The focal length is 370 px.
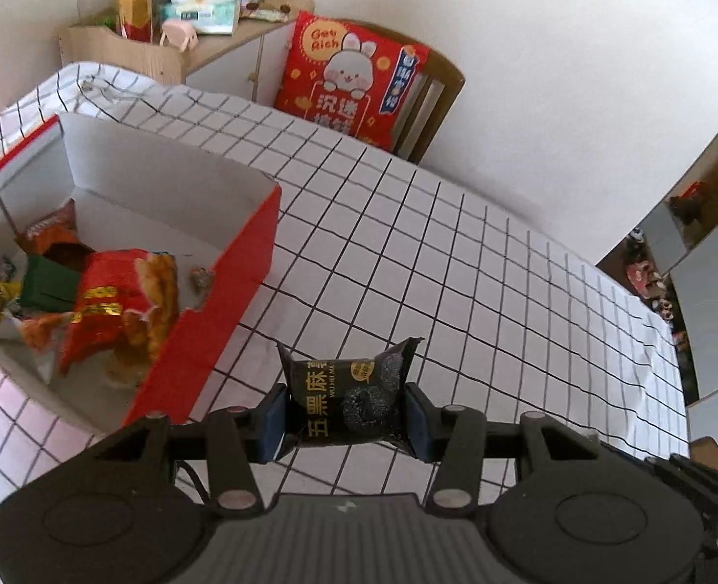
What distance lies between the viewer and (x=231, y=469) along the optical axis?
6.6 centimetres

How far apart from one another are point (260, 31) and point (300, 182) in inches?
20.28

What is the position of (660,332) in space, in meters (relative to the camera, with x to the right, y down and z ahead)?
(0.551, 0.067, 0.496)

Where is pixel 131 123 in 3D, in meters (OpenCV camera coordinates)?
(-0.321, -0.245, 0.409)

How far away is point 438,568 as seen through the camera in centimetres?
4.3

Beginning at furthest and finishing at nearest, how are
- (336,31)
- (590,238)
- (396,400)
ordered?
(590,238)
(336,31)
(396,400)

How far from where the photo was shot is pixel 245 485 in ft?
0.199

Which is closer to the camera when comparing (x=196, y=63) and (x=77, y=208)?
(x=77, y=208)

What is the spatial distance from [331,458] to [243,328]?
0.436 ft

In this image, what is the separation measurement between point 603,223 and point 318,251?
1.183 m

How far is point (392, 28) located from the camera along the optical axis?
830 mm

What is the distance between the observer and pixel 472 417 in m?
0.092

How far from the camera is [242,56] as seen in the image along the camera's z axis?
0.622m

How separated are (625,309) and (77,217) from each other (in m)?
0.781

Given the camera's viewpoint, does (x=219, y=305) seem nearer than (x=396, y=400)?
No

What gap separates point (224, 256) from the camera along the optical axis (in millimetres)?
214

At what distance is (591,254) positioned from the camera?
121.0 centimetres
